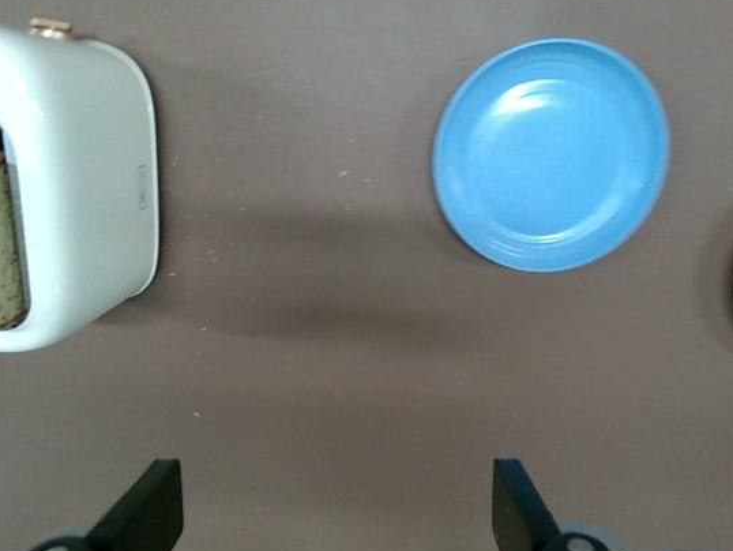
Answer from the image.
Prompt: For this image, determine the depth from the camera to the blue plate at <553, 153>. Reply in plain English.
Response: Roughly 46.4 centimeters.

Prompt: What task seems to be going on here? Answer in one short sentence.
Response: The robot seems to be moving toasted bread from a toaster to a plate.

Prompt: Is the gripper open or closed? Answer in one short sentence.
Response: The gripper is open.

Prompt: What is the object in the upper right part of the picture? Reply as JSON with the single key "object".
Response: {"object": "blue plate"}

